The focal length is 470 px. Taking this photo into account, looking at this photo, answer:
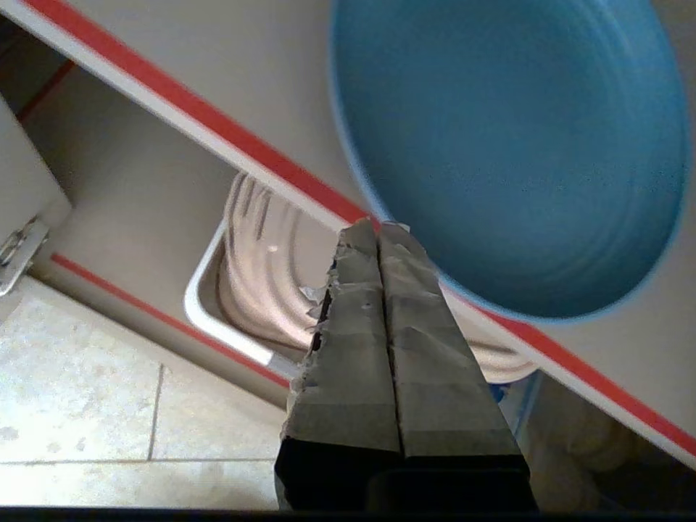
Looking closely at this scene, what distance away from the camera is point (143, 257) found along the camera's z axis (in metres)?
0.560

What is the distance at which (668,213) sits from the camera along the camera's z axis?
237 millimetres

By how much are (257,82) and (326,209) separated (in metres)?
0.056

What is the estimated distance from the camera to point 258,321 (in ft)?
1.272

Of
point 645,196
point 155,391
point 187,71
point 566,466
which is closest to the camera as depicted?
point 187,71

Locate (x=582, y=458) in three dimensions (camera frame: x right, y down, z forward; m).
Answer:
(0.256, 0.216, 0.512)

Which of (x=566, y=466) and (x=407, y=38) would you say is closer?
(x=407, y=38)

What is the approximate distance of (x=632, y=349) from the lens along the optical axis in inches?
9.87

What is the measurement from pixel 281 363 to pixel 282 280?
0.138m

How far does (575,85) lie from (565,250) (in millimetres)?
94

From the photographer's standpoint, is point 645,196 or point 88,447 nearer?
point 645,196

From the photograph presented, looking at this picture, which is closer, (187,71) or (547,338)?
(187,71)

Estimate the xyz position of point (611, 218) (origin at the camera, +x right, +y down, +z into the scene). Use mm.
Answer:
(135, -22, 242)

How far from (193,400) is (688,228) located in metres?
0.562

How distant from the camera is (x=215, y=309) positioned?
0.382 meters

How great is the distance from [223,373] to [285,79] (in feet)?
1.512

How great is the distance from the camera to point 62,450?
1.796 feet

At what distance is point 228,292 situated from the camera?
38.5cm

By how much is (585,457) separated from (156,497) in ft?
1.692

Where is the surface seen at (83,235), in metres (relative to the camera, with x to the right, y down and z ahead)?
(-0.308, -0.030, 0.539)

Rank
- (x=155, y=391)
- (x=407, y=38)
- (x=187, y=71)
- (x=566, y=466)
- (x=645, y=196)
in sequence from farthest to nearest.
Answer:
(x=155, y=391)
(x=566, y=466)
(x=645, y=196)
(x=407, y=38)
(x=187, y=71)

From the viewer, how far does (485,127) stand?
228mm

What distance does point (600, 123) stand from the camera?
0.256m
